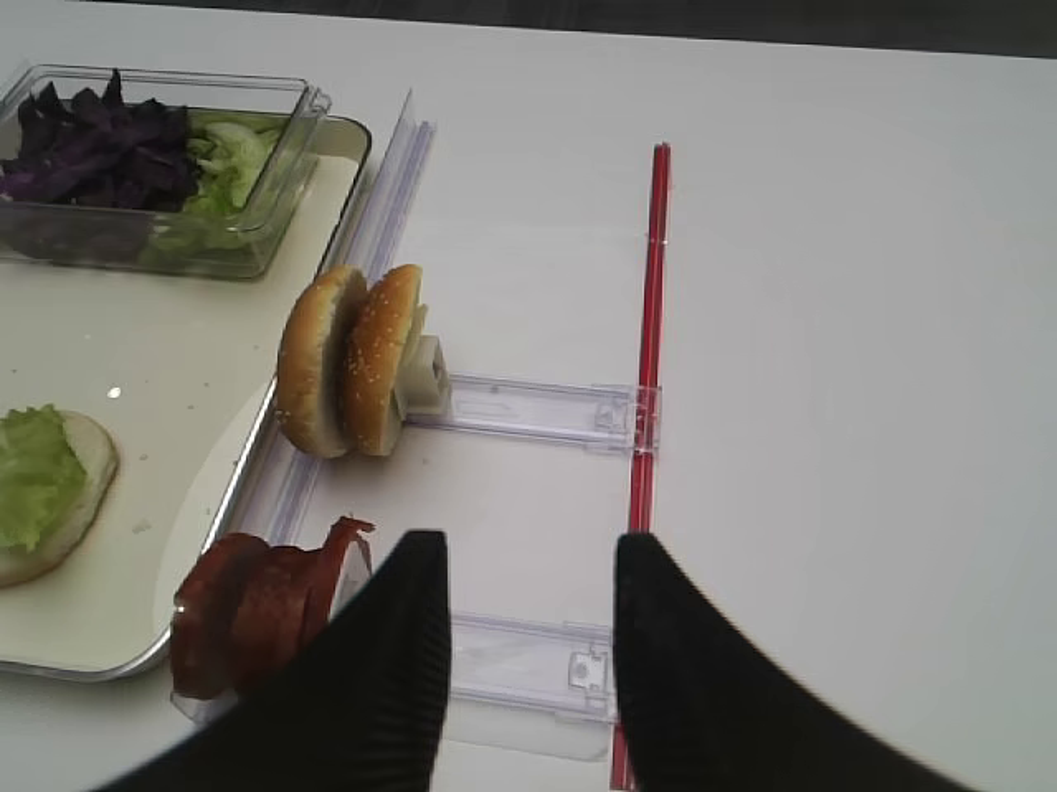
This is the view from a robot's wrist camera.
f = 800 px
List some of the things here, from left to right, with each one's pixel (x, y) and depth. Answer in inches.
1. green lettuce: [42, 477]; 14.1 in
2. bread slice with lettuce: [56, 467]; 14.5 in
3. purple cabbage: [93, 150]; 19.8 in
4. metal tray: [179, 372]; 17.0 in
5. dark red sausage: [207, 603]; 11.4 in
6. green lettuce: [230, 150]; 19.9 in
7. clear plastic container: [243, 243]; 17.5 in
8. dark red sausage: [266, 627]; 11.4 in
9. red strip: [643, 461]; 15.6 in

